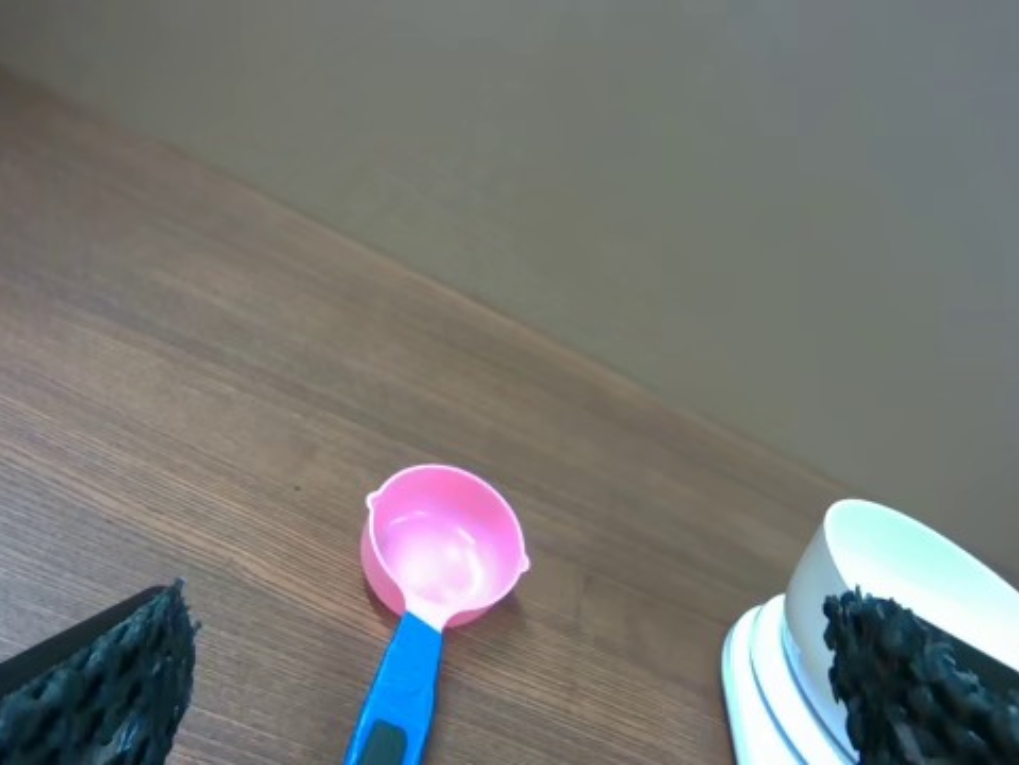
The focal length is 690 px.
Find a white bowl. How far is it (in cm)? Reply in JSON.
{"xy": [877, 553], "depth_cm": 38.7}
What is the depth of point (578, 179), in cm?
57.5
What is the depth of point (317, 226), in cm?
59.5
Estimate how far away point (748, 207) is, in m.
0.569
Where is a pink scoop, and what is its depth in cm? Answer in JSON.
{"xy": [444, 545], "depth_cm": 33.6}
